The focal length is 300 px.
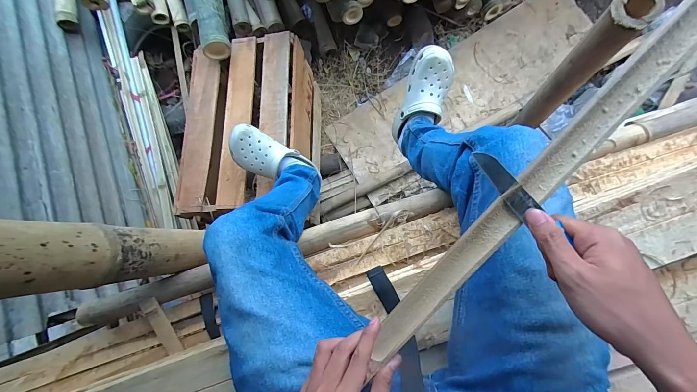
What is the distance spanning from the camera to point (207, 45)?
93.6 cm

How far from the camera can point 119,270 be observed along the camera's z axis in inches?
15.72

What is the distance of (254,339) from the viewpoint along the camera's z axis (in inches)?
13.58

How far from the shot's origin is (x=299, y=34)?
1.31 metres

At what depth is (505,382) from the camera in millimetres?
301

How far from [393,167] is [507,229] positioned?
37.30 inches

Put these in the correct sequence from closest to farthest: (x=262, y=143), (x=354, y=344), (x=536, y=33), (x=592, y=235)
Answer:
(x=592, y=235), (x=354, y=344), (x=262, y=143), (x=536, y=33)

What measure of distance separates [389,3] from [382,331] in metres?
1.35

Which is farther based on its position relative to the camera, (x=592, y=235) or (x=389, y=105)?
(x=389, y=105)

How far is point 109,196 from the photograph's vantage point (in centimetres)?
116.4

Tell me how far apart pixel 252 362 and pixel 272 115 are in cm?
74.5

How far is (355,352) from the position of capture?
0.28 meters

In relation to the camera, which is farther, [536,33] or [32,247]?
[536,33]

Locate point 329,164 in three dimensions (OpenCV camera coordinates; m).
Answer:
(-0.076, -0.125, 1.202)

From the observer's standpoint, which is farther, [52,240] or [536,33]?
[536,33]

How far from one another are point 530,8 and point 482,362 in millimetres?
1498

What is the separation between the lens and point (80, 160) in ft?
3.66

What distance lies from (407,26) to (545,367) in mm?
1329

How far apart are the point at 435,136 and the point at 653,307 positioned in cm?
45.9

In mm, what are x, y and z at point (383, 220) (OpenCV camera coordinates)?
(61, 44, 528)

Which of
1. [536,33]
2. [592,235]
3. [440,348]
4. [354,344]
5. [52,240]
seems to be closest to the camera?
[592,235]

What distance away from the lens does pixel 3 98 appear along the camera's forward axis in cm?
98.5

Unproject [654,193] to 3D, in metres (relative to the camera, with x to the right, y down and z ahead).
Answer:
(0.395, -0.003, 0.389)
